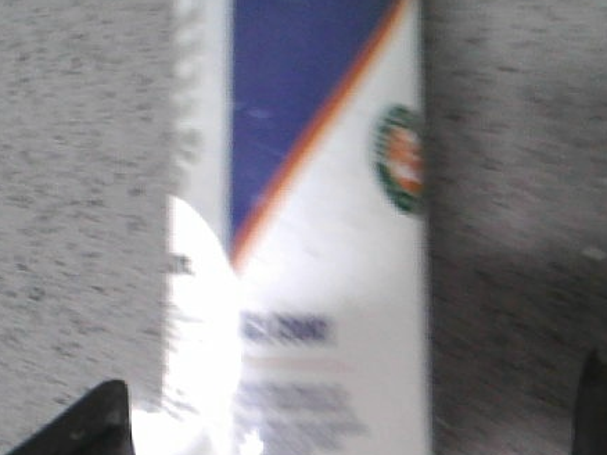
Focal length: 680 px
Could you estimate how far the spot at (x=51, y=22) is from the camera?
I'd say 27.8 cm.
Order the spot at (x=129, y=290) and the spot at (x=304, y=321) by distance to the camera: which is closest?
The spot at (x=304, y=321) is nearer.
what depth is the spot at (x=306, y=136) at
Close to 17.4 cm.
